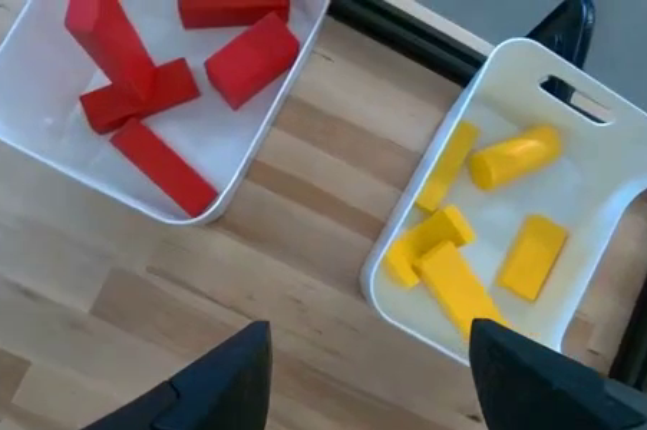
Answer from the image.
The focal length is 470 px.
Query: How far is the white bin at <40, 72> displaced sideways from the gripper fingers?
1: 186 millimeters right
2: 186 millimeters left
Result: 2
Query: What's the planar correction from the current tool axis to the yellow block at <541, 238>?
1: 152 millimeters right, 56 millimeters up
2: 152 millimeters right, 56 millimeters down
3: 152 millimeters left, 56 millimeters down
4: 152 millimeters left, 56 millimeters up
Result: 2
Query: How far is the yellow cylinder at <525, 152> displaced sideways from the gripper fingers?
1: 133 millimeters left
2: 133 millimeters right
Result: 2
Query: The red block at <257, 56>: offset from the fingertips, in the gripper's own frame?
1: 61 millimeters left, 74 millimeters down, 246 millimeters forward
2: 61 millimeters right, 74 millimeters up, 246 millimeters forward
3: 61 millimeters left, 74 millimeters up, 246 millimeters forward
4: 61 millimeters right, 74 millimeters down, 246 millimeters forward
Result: 3
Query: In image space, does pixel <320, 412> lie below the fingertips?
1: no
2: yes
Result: 2
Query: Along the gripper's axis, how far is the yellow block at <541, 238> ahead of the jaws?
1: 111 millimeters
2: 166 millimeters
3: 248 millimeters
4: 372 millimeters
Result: 3
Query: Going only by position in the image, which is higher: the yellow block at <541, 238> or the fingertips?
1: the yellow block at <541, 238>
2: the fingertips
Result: 1
